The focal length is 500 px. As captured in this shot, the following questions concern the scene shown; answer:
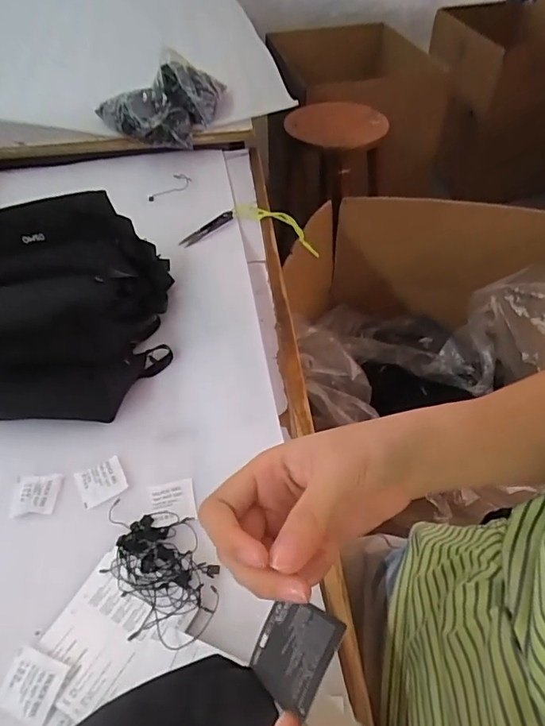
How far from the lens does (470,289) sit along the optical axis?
1.226 m

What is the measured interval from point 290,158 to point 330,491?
1345 millimetres

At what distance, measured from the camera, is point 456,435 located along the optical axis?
0.299m

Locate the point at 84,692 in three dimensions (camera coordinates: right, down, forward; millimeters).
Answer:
(-131, 230, 347)

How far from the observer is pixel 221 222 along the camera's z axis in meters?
0.737

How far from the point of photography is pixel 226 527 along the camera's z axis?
22.2 centimetres

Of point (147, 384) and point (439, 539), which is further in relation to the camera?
point (147, 384)

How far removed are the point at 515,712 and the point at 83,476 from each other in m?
0.372

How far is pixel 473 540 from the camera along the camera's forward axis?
0.403 m

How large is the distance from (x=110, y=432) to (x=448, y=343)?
3.220 feet

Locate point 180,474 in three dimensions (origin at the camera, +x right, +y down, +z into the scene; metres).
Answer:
(-0.086, 0.105, 0.468)

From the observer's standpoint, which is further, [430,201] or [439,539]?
[430,201]

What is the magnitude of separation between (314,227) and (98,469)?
0.742 meters

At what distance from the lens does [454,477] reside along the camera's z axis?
0.991ft

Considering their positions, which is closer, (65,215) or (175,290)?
(65,215)

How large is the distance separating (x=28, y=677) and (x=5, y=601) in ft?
0.217

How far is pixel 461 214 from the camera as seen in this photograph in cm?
104.1

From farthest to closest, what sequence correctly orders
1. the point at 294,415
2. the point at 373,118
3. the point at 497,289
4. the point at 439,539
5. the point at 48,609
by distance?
the point at 373,118 → the point at 497,289 → the point at 294,415 → the point at 439,539 → the point at 48,609

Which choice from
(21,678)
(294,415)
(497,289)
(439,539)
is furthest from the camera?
(497,289)

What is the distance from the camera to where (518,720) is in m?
0.270

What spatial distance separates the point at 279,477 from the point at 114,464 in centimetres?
26.6

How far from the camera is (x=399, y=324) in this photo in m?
1.259

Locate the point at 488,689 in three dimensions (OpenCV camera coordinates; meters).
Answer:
(0.125, 0.189, 0.288)
